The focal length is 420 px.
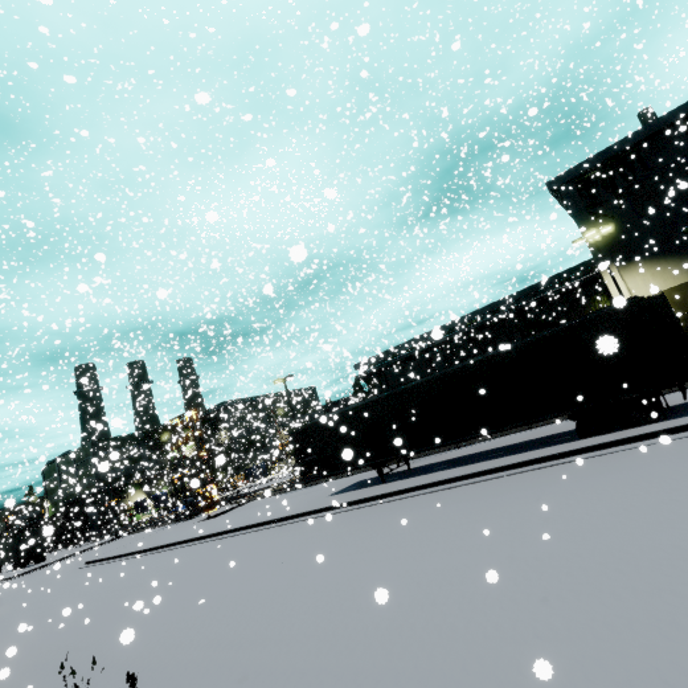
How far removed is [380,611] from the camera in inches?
275

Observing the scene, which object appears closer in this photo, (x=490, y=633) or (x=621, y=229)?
(x=490, y=633)

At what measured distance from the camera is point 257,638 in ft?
25.1

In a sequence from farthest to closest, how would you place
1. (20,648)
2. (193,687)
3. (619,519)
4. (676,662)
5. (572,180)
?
(572,180) > (20,648) > (619,519) > (193,687) > (676,662)

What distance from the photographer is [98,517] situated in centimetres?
7365

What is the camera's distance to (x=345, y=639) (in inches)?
255

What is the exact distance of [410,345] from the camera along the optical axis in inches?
1993

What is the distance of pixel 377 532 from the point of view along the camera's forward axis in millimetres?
12088

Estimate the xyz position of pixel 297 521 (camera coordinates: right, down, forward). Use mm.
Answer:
(-1940, 7433, 18380)

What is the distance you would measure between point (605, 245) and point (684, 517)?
29.2m

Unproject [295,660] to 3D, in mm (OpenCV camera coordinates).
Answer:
(-675, 4501, 6357)

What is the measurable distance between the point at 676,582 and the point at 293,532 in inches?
531

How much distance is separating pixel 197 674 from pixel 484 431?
7.10 m

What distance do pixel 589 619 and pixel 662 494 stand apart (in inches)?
165

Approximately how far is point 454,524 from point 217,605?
5.89 metres

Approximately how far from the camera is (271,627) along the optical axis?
789 centimetres

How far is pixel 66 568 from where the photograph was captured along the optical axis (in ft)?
109

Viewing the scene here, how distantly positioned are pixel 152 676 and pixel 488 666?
598 centimetres

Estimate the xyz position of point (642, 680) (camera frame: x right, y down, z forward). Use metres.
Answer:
(2.59, 2.91, 3.79)

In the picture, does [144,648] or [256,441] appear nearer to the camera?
[144,648]

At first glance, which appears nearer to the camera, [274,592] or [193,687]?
[193,687]

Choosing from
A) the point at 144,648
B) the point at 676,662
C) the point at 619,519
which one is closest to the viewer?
the point at 676,662

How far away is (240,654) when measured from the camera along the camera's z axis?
727cm
